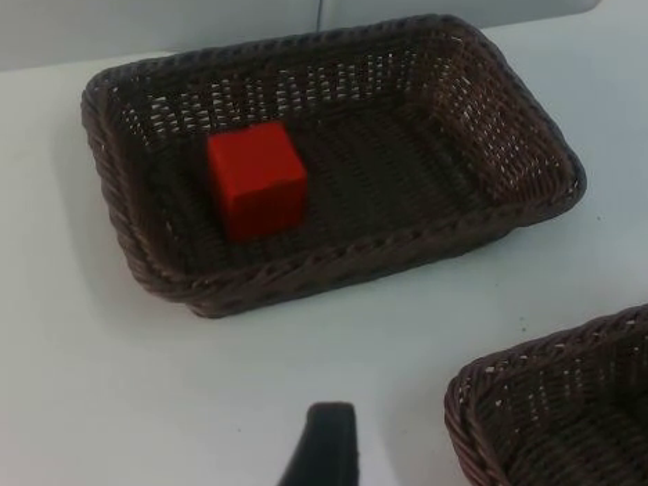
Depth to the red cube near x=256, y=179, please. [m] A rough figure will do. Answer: Depth: 0.51 m.
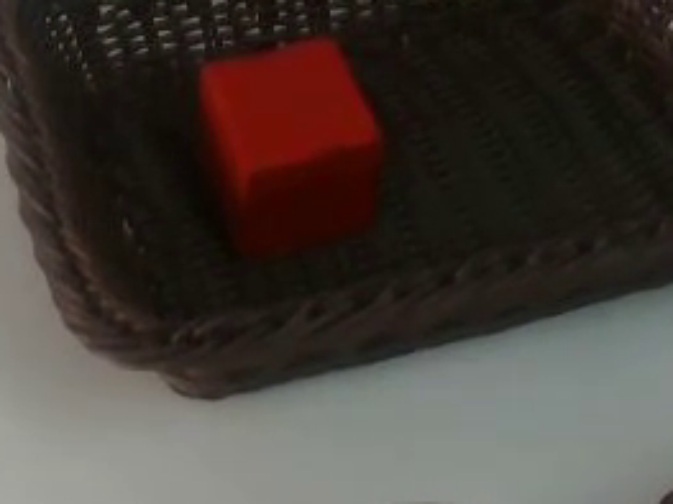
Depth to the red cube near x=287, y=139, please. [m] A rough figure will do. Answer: Depth: 0.52 m.
